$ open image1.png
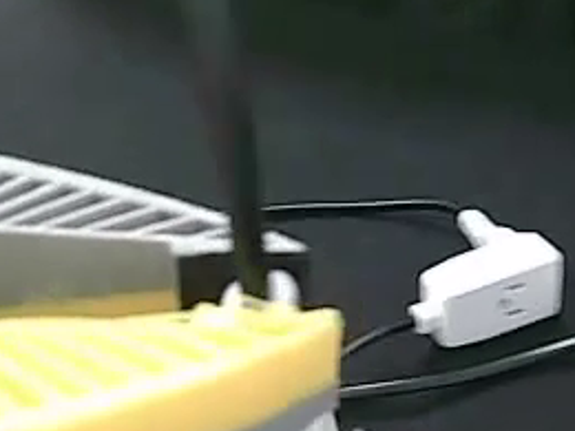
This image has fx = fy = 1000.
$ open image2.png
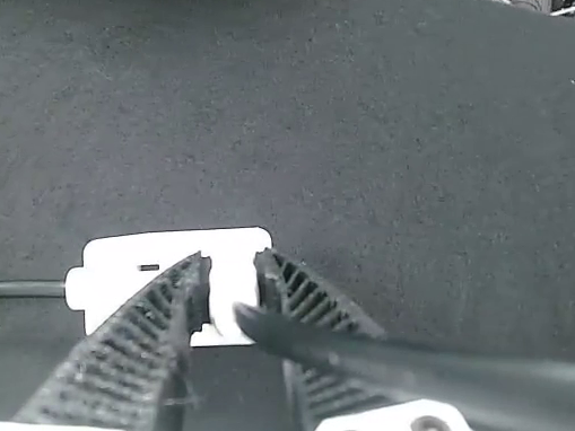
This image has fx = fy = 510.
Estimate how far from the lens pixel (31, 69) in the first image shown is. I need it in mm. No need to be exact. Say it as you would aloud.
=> Six hundred thirty-two millimetres.
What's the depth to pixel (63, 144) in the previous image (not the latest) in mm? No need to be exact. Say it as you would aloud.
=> Five hundred fifty-five millimetres.
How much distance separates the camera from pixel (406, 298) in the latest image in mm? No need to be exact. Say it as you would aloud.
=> One hundred eighty millimetres.
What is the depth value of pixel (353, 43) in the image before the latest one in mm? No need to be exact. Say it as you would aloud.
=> Five hundred ninety-six millimetres.
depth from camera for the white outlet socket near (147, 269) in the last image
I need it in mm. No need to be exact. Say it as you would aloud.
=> One hundred thirty-three millimetres.
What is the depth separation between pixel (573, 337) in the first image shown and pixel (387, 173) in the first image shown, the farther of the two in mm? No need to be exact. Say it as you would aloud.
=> One hundred seventeen millimetres.
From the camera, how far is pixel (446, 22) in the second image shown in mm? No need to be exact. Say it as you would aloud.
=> Two hundred forty-four millimetres.
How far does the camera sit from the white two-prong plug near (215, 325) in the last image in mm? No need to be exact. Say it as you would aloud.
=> One hundred twenty-five millimetres.
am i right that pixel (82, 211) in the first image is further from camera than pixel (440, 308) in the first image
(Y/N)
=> N.
